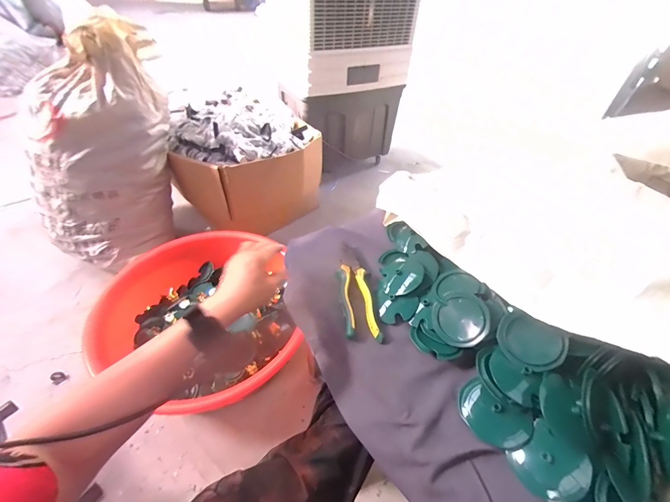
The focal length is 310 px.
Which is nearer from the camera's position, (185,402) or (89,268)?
(185,402)

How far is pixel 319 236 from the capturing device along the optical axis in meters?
0.614

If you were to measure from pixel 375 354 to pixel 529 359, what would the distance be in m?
0.196

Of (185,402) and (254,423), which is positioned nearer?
(185,402)

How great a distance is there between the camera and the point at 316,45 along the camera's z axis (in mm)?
1201

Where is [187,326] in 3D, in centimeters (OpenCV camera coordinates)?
(-17.4, 8.9, 36.2)

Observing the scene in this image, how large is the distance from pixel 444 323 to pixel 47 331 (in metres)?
1.148

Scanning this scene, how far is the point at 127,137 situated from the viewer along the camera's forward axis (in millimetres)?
923

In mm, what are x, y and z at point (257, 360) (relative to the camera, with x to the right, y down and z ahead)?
(-204, 289, 813)

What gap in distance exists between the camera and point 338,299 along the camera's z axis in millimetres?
498

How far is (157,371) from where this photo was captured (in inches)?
13.40

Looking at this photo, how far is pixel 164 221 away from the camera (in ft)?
3.674

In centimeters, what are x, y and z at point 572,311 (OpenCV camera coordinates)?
(28.2, 7.2, 36.6)

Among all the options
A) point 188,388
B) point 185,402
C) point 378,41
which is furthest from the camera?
point 378,41

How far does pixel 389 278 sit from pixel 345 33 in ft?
3.752

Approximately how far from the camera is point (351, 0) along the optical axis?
3.818 feet

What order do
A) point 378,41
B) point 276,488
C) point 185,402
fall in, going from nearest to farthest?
point 276,488
point 185,402
point 378,41

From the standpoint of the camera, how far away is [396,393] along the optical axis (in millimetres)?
410

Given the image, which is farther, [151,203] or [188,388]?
[151,203]

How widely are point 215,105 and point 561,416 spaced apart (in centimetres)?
148.7

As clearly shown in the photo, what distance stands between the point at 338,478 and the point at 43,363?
0.956m

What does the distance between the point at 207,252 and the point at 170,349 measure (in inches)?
29.42

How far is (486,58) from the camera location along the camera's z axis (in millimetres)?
1668
